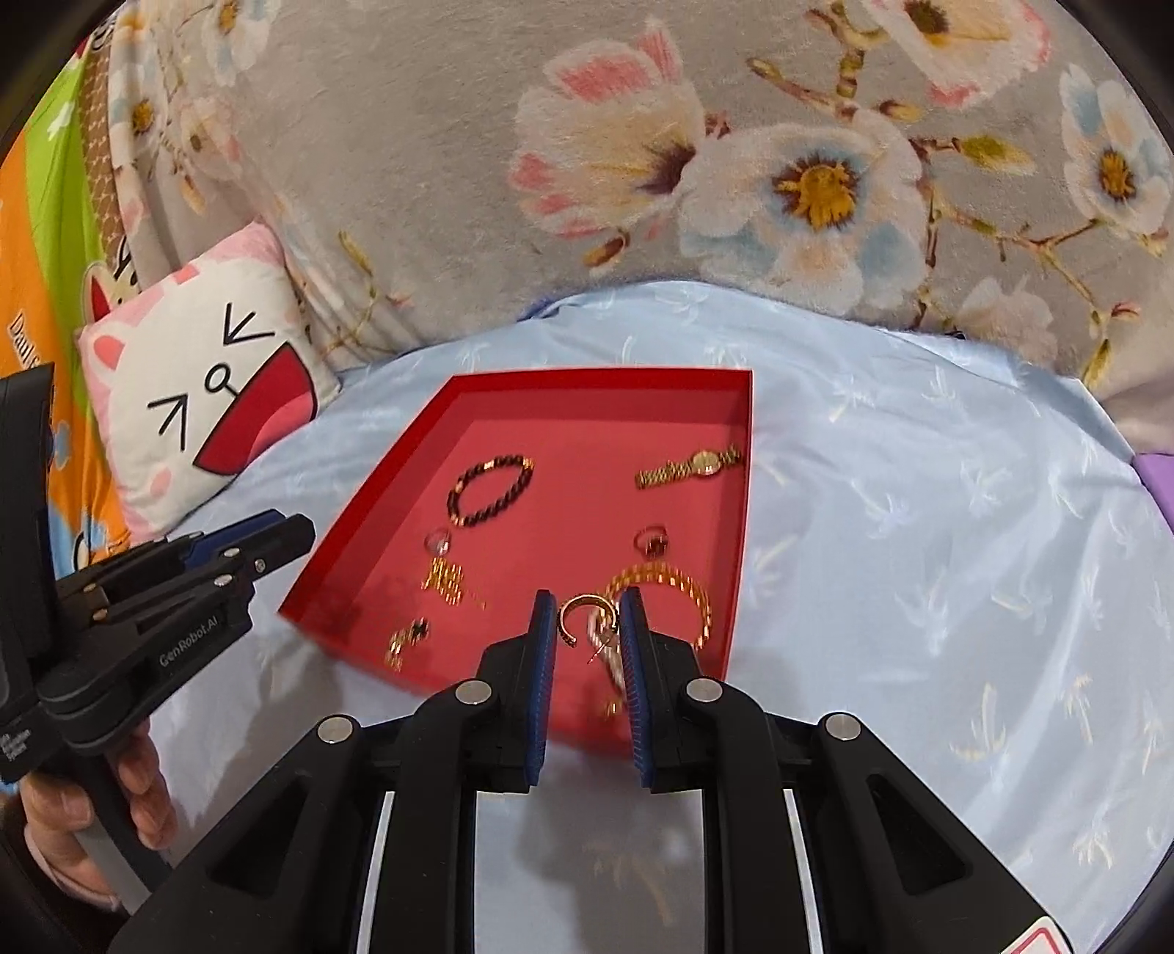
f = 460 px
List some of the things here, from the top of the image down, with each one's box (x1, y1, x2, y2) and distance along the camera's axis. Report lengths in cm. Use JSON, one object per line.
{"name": "red tray", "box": [280, 368, 751, 751], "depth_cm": 34.6}
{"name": "gold wristwatch", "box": [635, 445, 743, 489], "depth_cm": 29.1}
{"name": "ring", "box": [633, 524, 669, 561], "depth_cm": 26.5}
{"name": "ring", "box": [424, 528, 451, 557], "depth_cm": 29.9}
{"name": "gold earring", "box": [421, 556, 464, 606], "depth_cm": 27.6}
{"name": "gold bracelet", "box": [601, 560, 712, 651], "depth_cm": 24.8}
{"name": "gold earring", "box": [384, 618, 429, 672], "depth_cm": 24.8}

